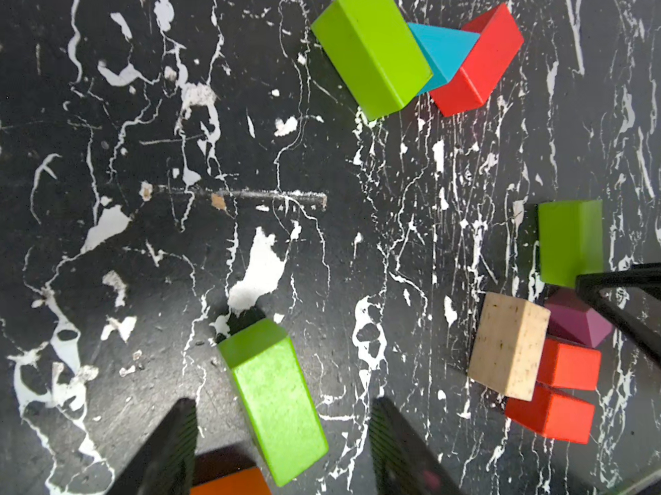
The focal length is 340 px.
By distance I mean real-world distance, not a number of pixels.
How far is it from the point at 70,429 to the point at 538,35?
0.380 meters

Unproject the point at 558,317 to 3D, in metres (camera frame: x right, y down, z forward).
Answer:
(0.176, 0.050, 0.297)

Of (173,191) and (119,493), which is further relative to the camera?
(173,191)

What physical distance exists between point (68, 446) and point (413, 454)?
144 millimetres

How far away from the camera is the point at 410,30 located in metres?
0.174

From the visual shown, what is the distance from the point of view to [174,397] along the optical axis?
0.155 m

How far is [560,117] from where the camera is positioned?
299 mm

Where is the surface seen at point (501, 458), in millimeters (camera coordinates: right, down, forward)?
(127, 149, 288)

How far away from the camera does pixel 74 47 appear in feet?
0.400

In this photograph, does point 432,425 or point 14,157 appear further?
point 432,425

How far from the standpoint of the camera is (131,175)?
137mm

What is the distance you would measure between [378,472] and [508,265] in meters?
0.218

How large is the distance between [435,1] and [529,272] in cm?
20.0

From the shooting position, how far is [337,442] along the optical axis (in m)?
0.206

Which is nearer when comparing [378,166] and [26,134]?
[26,134]

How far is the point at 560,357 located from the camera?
262 mm

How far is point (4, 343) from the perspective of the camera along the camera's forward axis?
0.388 feet

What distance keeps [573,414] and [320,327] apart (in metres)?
0.206

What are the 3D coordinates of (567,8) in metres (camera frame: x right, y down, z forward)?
(0.191, -0.185, 0.296)

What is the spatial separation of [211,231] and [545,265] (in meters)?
0.259

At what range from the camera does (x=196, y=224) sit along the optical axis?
154 millimetres

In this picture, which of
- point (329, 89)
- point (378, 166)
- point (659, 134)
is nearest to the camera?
point (329, 89)

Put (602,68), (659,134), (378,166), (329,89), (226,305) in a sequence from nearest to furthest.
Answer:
(226,305)
(329,89)
(378,166)
(602,68)
(659,134)
